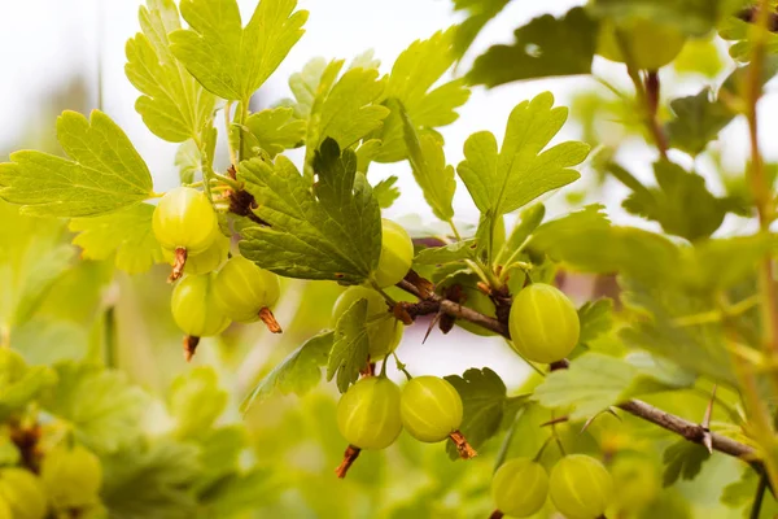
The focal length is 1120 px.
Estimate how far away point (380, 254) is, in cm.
27.4
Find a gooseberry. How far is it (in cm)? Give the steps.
Position in the image: (543, 323)
Edges: (532, 284), (554, 361)
Apparent size = √((554 − 532)² + (361 − 284)²) = 80 px
Real size ≈ 1.9 cm
Depth = focal length × real size / apparent size = 1120 × 1.9 / 80 = 26.6 cm
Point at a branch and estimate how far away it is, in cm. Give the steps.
Position in the image: (630, 405)
Edges: (400, 283), (760, 465)
Apparent size = √((760 − 400)² + (465 − 283)²) = 403 px
Real size ≈ 10.2 cm
Depth = focal length × real size / apparent size = 1120 × 10.2 / 403 = 28.3 cm
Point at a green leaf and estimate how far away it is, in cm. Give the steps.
Position in the image: (601, 384)
Edges: (534, 392), (691, 376)
Apparent size = √((691 − 534)² + (392 − 376)²) = 158 px
Real size ≈ 3.5 cm
Depth = focal length × real size / apparent size = 1120 × 3.5 / 158 = 24.8 cm
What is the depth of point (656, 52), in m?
0.224
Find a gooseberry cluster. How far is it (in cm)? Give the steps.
Position in the image: (209, 271)
Edges: (167, 192), (239, 322)
Apparent size = √((239 − 167)² + (322 − 192)²) = 149 px
Real size ≈ 3.8 cm
Depth = focal length × real size / apparent size = 1120 × 3.8 / 149 = 28.6 cm
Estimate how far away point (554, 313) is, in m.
0.267
